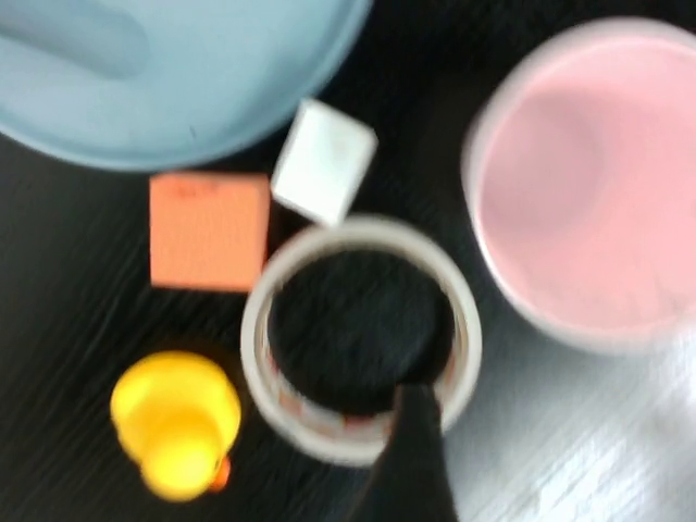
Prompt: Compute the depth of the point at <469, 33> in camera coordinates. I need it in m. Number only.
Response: 0.262

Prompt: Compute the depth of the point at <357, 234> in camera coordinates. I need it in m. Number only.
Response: 0.255

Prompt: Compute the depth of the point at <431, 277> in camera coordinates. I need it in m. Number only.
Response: 0.275

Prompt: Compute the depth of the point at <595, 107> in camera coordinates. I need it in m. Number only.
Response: 0.254

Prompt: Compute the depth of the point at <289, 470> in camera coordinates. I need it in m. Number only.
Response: 0.291

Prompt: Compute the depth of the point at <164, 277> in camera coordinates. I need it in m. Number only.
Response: 0.252

